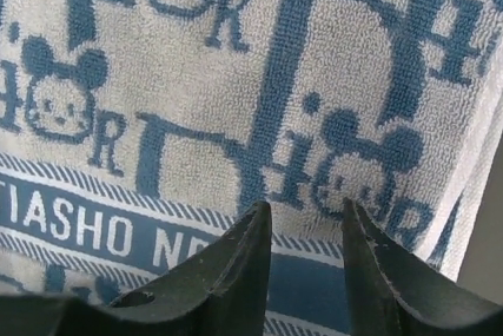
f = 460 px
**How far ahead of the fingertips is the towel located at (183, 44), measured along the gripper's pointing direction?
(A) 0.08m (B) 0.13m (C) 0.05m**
(C) 0.05m

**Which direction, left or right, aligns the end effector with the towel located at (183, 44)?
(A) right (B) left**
(B) left

